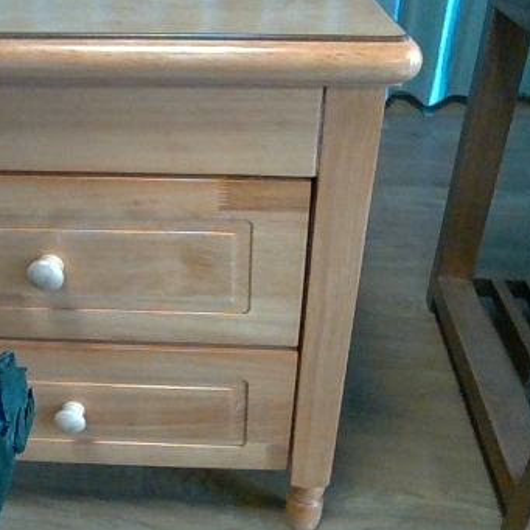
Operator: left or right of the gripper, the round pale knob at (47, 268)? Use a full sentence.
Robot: The side of the gripper that the round pale knob at (47, 268) is on is the left.
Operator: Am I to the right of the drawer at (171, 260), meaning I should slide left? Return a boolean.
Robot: true
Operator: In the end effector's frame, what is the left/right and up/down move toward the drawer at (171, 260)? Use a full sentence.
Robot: To center the drawer at (171, 260) on the tool axis, the gripper moves 4 cm left and 17 cm down.
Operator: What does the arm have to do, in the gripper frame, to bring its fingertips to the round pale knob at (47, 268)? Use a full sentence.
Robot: The hand-frame displacement from the fingertips to the round pale knob at (47, 268) is 12 cm left, 17 cm down and 28 cm forward.
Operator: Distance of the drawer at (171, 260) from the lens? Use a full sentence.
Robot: The drawer at (171, 260) lies at roughly 44 cm from the camera.
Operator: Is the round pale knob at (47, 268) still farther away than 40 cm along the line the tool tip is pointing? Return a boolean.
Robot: false
